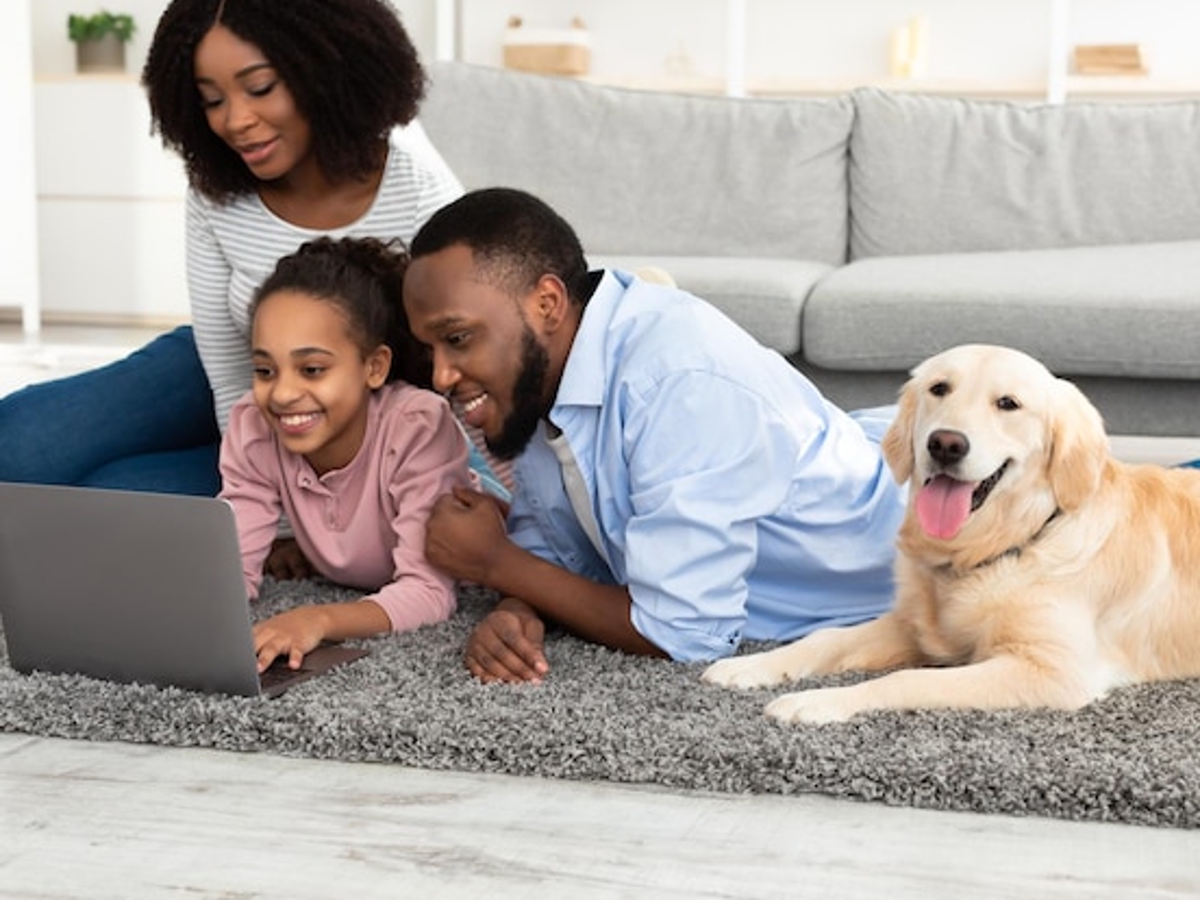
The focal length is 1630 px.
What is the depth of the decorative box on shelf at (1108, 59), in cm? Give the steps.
Endpoints: (1071, 60), (1143, 60)
Physical size ≈ 28.3 cm
Size in pixels = 1143 - 1071 = 72 px
Distance = focal length * physical size / size in pixels = 1630 * 28.3 / 72 = 640.7 cm
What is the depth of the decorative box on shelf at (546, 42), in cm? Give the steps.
Endpoints: (502, 46), (591, 49)
Physical size ≈ 36.9 cm
Size in pixels = sqrt((591 - 502)^2 + (49 - 46)^2) = 89 px
Distance = focal length * physical size / size in pixels = 1630 * 36.9 / 89 = 675.8 cm
